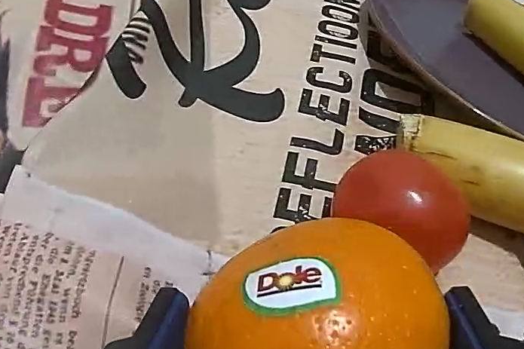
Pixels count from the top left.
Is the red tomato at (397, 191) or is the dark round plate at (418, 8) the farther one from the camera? The dark round plate is more distant.
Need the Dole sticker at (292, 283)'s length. I'd say 2.0 centimeters.
